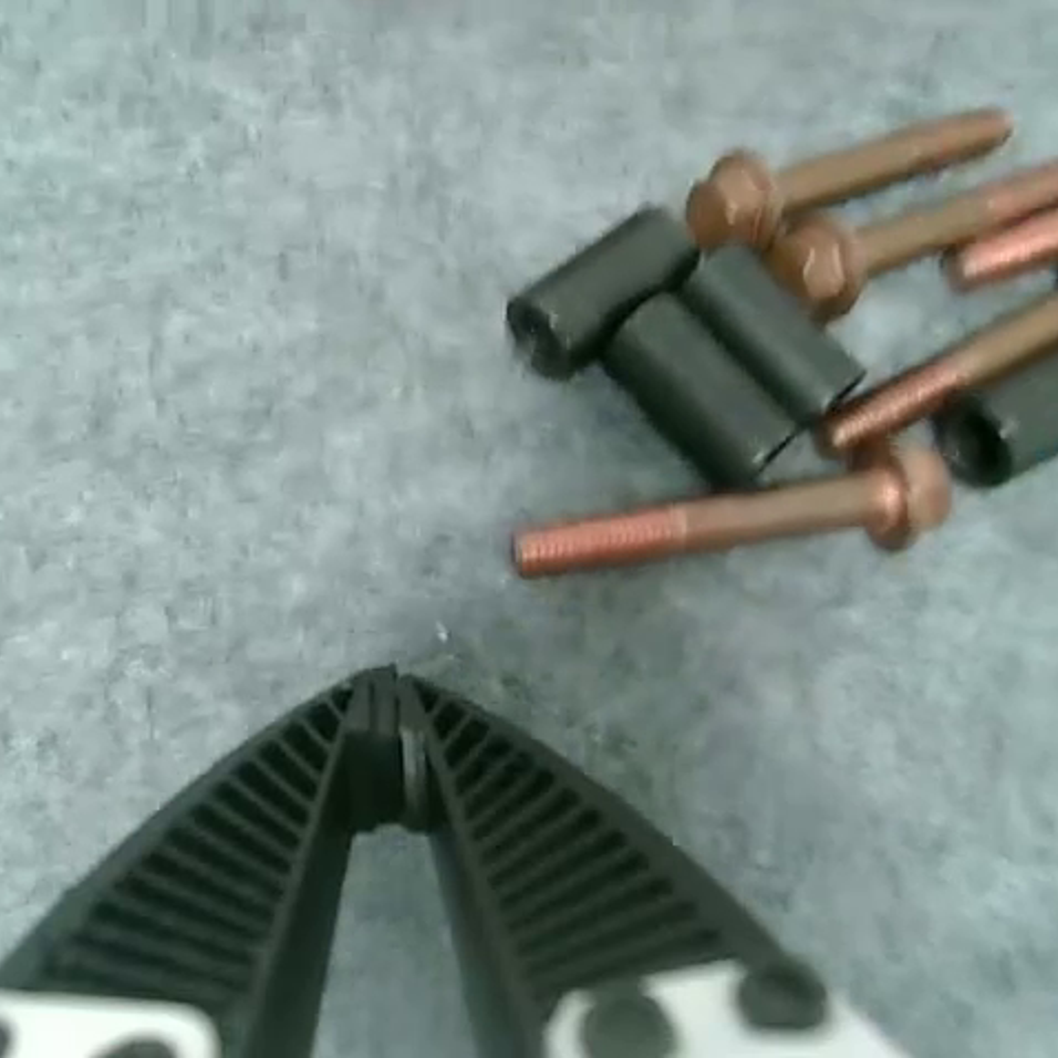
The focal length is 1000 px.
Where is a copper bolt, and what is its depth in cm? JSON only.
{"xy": [895, 499], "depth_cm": 17.0}
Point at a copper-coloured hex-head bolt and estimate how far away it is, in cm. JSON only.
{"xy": [742, 200], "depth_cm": 18.9}
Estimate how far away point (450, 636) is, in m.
0.171
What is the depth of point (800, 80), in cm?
22.0
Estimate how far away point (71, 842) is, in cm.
15.6
